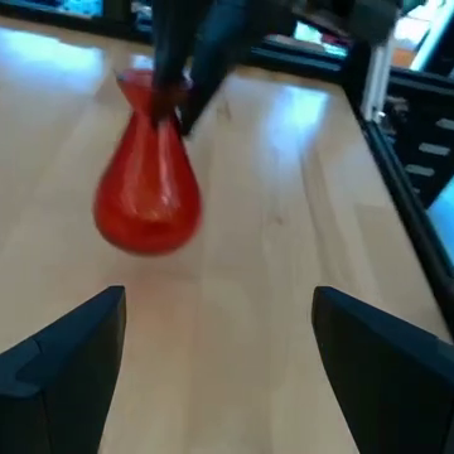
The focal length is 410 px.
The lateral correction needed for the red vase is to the left.
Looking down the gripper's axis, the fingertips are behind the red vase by four inches.
